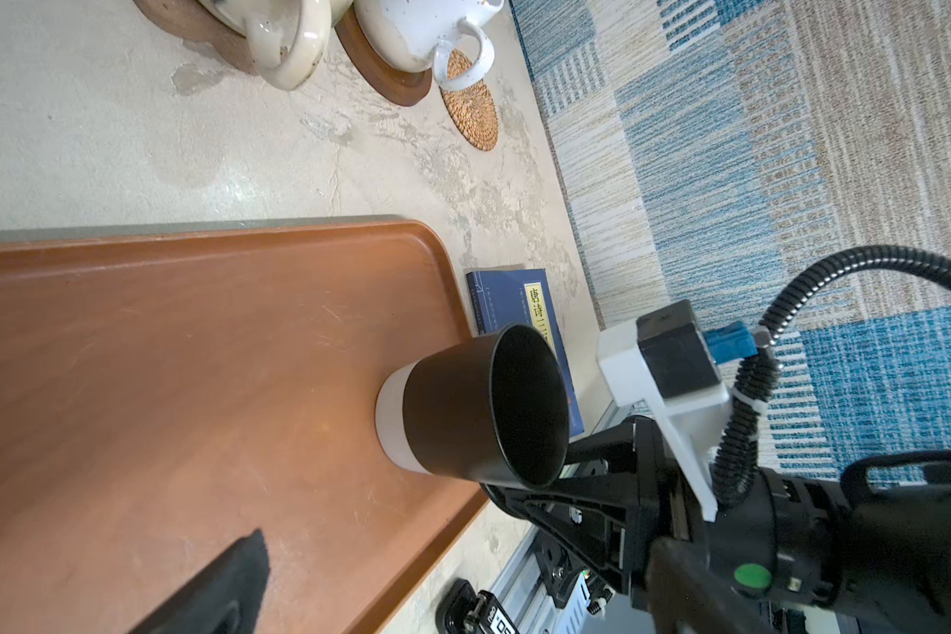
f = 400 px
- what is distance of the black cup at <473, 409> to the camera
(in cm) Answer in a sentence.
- Measured from the camera, the black cup at <473, 409> is 20.9 centimeters away.
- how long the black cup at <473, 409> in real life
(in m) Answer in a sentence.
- The actual length of the black cup at <473, 409> is close to 0.126 meters.
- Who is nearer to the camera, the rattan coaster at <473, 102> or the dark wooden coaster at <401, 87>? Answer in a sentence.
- In the comparison between the rattan coaster at <473, 102> and the dark wooden coaster at <401, 87>, the closer to the camera is the dark wooden coaster.
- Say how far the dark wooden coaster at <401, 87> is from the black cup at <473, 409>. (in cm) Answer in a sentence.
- The segment joining the dark wooden coaster at <401, 87> and the black cup at <473, 409> has a length of 28.0 centimeters.
